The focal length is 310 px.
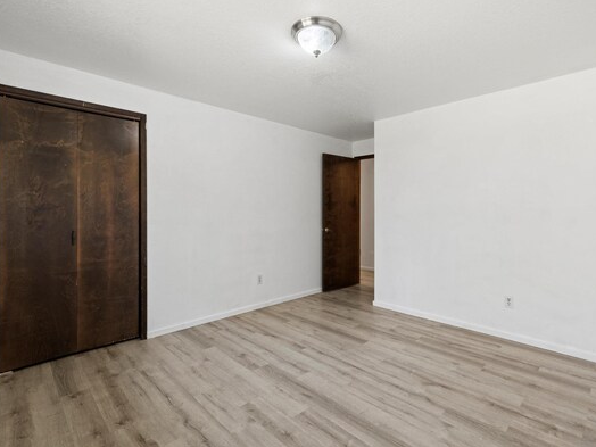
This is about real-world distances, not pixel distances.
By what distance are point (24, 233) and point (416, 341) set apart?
354 cm

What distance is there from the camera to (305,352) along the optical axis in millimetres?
2897

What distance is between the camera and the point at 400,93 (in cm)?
320

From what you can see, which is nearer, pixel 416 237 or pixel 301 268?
pixel 416 237

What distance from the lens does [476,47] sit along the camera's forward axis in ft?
7.33

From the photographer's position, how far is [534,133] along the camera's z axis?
282 cm

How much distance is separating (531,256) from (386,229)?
65.2 inches

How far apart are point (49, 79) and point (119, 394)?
2560 mm

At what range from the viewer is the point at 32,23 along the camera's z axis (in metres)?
2.15

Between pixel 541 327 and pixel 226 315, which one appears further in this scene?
pixel 226 315

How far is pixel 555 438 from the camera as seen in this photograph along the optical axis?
1683 mm

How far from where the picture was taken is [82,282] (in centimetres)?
295

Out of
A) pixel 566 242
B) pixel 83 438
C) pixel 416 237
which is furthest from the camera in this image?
pixel 416 237

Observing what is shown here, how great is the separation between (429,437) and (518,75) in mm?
2990

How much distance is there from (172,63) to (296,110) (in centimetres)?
155

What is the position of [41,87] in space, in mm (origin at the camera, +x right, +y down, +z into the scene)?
(-2077, -1117, 2698)

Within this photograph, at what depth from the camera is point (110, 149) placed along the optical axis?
3.06 metres

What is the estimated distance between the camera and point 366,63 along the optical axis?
2.53 m

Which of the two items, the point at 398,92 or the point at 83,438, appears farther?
the point at 398,92

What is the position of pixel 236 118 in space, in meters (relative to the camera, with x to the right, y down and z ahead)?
(-0.75, -1.31, 3.95)

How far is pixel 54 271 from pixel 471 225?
3987 millimetres

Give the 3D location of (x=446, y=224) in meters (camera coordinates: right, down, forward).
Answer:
(1.72, 0.01, 3.49)

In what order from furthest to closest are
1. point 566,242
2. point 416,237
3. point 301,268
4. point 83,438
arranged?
point 301,268 → point 416,237 → point 566,242 → point 83,438
